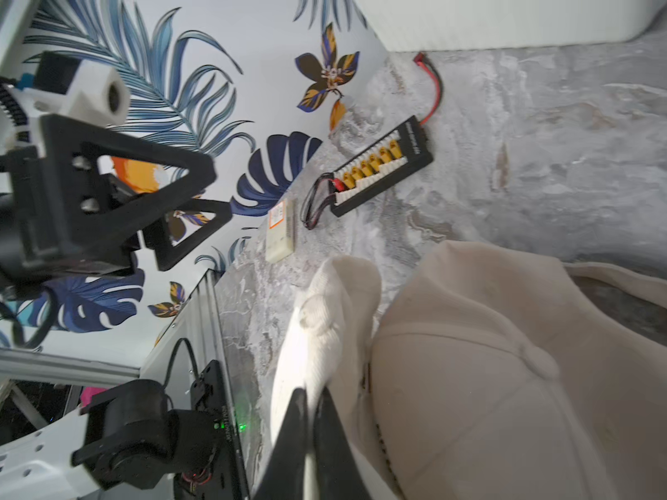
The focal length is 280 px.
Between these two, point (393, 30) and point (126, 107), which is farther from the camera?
point (393, 30)

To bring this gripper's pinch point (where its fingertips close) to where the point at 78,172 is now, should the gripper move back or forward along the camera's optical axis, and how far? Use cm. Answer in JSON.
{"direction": "forward", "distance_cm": 3.3}

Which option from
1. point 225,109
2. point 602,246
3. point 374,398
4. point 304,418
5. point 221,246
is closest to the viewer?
point 304,418

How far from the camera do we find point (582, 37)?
0.26m

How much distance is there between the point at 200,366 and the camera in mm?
462

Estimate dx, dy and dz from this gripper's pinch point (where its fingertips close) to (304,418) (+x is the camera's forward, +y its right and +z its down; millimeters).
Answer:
(-25, -1, -9)

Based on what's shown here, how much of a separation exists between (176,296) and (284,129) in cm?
39.4

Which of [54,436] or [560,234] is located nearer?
[560,234]

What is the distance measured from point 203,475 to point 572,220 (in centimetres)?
45.5

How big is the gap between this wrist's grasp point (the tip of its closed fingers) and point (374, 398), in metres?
0.07

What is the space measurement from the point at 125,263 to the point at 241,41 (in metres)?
0.37

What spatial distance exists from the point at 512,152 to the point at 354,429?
0.938 ft

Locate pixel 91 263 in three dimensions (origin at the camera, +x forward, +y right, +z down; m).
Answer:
(0.149, -0.137, 0.007)

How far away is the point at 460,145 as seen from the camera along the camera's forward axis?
1.017 feet

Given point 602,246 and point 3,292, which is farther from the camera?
point 602,246

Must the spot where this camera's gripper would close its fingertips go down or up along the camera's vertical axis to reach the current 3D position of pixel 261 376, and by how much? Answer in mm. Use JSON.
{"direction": "down", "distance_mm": 107}

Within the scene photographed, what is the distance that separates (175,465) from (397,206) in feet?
1.22

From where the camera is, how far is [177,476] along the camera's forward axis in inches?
13.81

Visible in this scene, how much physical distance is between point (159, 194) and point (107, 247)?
0.118 ft

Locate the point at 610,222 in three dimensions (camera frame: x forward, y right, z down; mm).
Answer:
(211, 193, -18)

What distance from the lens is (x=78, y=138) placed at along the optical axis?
5.12 inches

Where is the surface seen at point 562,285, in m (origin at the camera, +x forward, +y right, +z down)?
(0.182, 0.138, 0.020)

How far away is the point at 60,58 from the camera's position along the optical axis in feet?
0.59

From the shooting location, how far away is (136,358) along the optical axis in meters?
0.61

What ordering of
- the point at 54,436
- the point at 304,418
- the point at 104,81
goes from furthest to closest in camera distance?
the point at 54,436, the point at 104,81, the point at 304,418

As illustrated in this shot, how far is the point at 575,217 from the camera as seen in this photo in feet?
0.73

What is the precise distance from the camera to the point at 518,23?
0.925 feet
